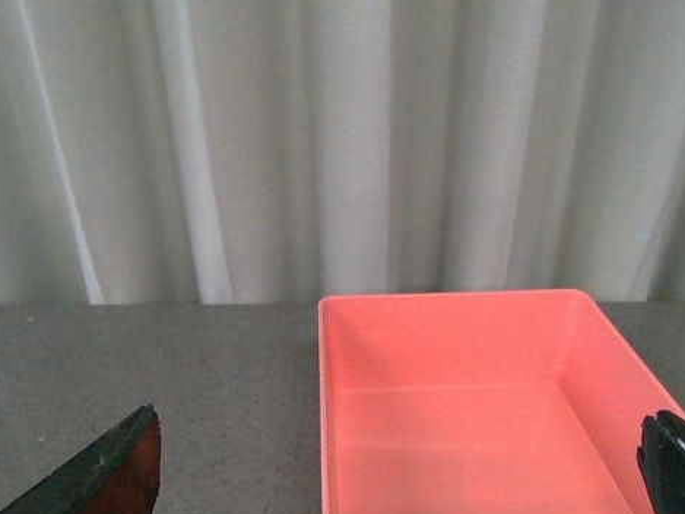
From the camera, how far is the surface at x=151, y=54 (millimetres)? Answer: approx. 620 mm
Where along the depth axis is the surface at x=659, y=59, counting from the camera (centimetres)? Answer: approx. 59.0 cm
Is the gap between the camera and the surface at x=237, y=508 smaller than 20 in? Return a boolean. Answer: true
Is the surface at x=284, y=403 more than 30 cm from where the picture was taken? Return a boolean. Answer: true
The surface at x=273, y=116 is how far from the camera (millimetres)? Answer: approx. 638 mm
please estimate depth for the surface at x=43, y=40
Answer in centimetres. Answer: approx. 56.2 cm
